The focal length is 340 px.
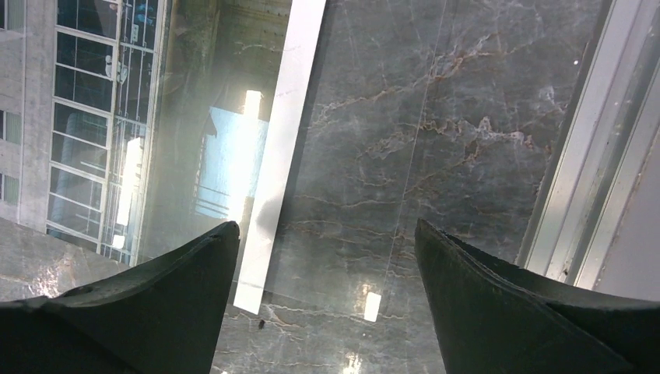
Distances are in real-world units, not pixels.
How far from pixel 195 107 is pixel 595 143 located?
204mm

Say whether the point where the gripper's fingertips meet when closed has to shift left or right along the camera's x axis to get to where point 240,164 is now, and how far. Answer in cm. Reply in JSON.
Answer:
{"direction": "left", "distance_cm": 4.2}

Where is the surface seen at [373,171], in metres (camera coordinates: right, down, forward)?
(0.020, -0.007, 0.152)

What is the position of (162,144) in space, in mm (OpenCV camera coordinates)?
(-84, -22, 170)

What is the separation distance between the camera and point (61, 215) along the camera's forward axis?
7.64 inches

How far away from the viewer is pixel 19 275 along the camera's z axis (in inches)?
8.51

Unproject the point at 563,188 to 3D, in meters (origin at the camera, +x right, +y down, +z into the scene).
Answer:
(0.100, 0.000, 0.142)

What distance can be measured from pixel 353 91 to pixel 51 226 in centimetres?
19.4

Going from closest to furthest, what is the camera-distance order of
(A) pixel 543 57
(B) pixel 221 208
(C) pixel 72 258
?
1. (A) pixel 543 57
2. (B) pixel 221 208
3. (C) pixel 72 258

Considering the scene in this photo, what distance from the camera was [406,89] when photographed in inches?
5.59

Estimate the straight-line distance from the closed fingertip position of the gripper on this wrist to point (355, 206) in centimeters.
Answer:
1.8

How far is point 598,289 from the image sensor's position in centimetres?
18.5

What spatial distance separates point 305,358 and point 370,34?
0.16 meters

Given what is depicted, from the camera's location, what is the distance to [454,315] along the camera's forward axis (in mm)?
103

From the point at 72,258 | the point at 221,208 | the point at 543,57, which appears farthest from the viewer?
the point at 72,258

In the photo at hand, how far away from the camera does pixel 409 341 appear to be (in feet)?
0.54

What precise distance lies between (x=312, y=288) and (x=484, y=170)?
0.323ft

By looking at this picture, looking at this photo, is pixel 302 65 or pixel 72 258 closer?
pixel 302 65

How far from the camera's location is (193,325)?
100 mm

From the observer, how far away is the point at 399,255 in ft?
0.52

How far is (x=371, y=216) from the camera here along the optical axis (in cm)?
15.6

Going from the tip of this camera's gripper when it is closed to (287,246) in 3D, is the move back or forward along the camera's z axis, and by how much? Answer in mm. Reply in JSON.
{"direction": "forward", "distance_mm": 19}

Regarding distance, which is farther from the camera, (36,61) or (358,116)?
(36,61)

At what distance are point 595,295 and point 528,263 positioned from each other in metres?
0.09

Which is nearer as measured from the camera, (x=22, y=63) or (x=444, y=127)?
(x=444, y=127)

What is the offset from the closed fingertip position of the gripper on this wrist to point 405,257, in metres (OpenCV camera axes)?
(0.037, 0.015, 0.007)

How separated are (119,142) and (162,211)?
4.2 centimetres
